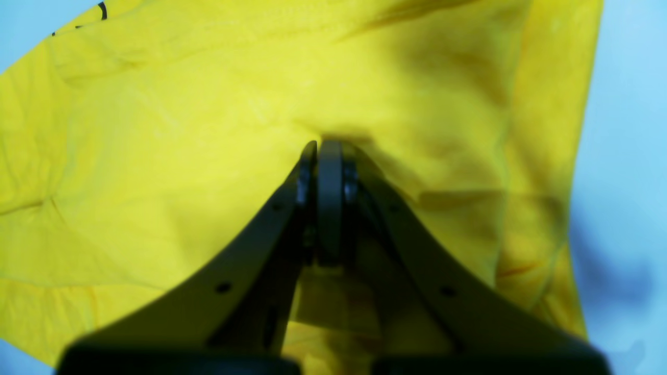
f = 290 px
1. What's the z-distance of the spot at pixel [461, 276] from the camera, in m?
0.060 m.
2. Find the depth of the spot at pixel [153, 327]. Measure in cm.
4.8 cm.
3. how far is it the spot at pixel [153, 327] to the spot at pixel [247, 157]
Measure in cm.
11.0 cm.
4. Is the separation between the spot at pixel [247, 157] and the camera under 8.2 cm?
Nope.
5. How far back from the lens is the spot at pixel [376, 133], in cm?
12.8 cm.
